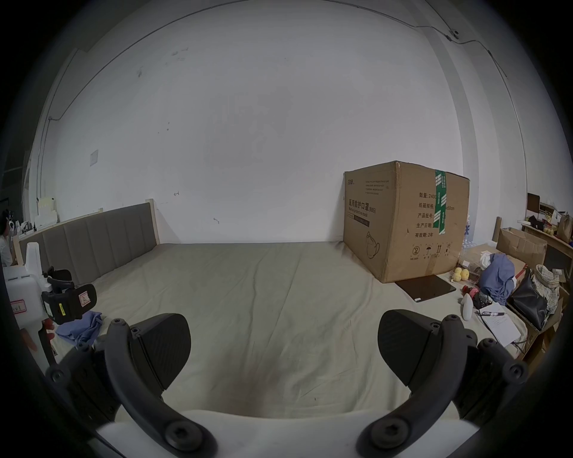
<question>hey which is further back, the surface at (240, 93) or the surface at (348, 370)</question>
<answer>The surface at (240, 93)</answer>
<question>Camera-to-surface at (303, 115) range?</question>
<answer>97.8 cm</answer>
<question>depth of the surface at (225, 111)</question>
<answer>96.1 cm</answer>
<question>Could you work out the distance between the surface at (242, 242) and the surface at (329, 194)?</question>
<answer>70.3 cm</answer>
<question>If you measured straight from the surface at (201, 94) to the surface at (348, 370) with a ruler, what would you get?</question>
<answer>166.8 cm</answer>
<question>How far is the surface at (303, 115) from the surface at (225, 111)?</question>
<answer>54.8 cm</answer>
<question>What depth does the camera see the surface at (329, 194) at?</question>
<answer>112.2 cm</answer>
